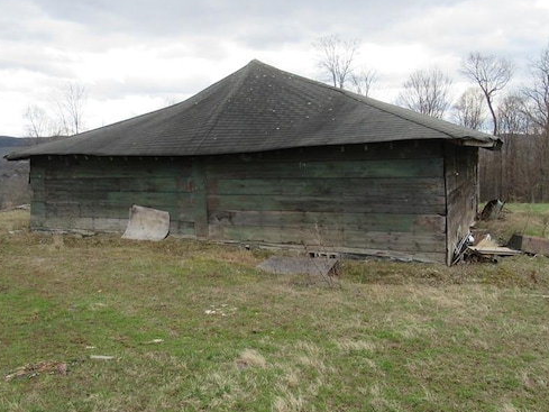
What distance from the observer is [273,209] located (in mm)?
10850

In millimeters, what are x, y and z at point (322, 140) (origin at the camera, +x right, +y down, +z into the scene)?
(1048, -1435, 9699)

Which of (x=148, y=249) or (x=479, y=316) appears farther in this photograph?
(x=148, y=249)

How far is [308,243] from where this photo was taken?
1048cm

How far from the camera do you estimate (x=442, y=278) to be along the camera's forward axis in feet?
27.3

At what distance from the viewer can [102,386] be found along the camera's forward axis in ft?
13.0

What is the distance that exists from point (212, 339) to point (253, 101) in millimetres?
8957

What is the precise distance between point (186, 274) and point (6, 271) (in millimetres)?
3869

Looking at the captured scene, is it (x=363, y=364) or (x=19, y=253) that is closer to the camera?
(x=363, y=364)

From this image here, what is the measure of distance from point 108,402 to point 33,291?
4.48 meters

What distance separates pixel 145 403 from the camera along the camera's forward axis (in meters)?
3.66

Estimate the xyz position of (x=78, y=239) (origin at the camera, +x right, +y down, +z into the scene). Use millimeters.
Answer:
(-5832, 996, 12632)

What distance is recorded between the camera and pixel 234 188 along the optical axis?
11.2 metres

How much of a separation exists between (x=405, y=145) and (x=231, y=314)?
18.0 ft

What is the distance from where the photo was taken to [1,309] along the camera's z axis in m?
6.24

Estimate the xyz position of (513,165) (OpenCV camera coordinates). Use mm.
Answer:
(18143, -3096, 34605)

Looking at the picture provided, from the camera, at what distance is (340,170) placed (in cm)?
1011

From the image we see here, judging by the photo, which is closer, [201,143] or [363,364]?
[363,364]

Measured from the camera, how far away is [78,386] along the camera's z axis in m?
3.95

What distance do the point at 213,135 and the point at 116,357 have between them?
25.1ft

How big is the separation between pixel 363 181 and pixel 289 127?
239 cm

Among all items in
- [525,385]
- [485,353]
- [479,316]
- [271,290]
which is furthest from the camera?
[271,290]

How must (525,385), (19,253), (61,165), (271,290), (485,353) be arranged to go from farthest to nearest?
(61,165) → (19,253) → (271,290) → (485,353) → (525,385)
